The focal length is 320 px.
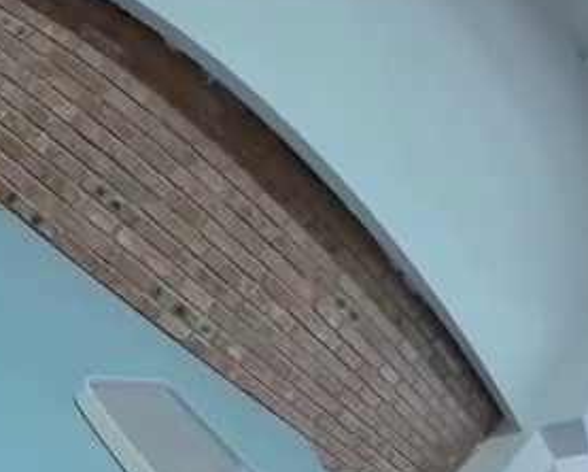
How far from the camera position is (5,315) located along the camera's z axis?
0.376 meters

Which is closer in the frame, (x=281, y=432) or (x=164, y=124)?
(x=281, y=432)

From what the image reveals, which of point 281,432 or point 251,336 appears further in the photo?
point 251,336

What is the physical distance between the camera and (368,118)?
1025 millimetres

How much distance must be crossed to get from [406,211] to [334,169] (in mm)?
273

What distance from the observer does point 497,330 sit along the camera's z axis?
1159 mm

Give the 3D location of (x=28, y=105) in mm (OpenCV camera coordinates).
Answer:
(-803, -475, 870)

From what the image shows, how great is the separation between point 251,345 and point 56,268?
626 millimetres

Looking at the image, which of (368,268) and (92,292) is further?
(368,268)

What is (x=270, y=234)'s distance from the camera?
1.050 metres

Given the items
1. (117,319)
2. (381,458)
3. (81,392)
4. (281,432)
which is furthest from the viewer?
(381,458)

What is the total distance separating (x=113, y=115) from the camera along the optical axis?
3.097 ft

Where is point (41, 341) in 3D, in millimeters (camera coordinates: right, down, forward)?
(-389, 133, 394)

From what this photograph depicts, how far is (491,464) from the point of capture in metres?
1.178

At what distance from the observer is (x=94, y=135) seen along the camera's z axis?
3.027 ft

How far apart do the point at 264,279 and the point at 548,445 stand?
172.9cm

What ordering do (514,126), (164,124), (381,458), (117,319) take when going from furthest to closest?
(514,126) → (381,458) → (164,124) → (117,319)

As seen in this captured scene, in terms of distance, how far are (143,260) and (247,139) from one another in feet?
1.624

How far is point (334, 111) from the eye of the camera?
992 millimetres

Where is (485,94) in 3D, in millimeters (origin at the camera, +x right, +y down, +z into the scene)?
(722, -587, 1198)

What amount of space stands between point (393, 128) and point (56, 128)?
1.033 meters

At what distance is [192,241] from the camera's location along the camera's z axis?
0.976 meters

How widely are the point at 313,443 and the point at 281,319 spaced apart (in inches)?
20.21
